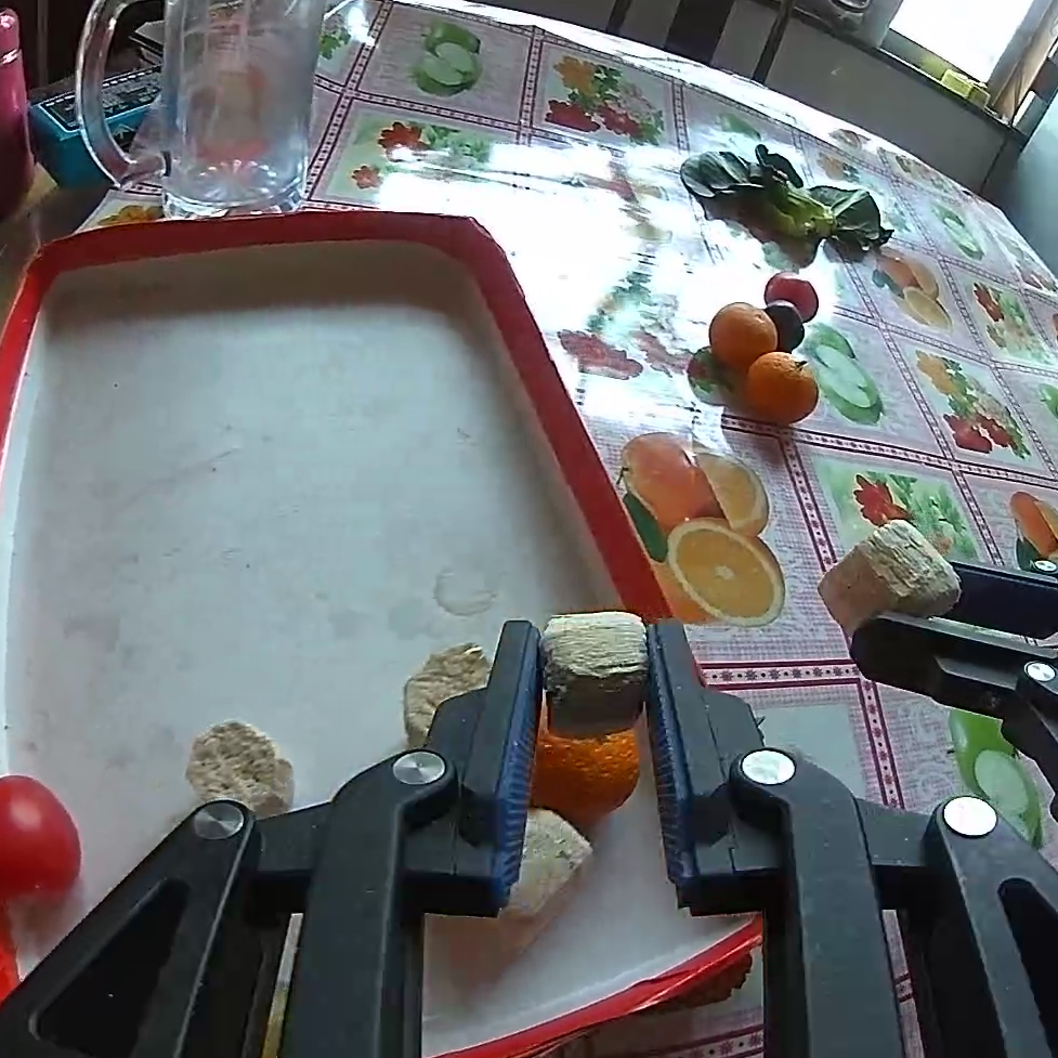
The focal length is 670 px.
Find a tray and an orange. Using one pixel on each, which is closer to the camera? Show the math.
Tray: pixel (271, 464), depth ≈ 20.9 cm
Orange: pixel (782, 390), depth ≈ 29.4 cm
Depths: 20.9 < 29.4
Answer: tray
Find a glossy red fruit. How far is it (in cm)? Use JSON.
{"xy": [787, 287], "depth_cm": 35.8}
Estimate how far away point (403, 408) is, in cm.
24.3
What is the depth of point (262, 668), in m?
0.167
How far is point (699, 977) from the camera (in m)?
0.121
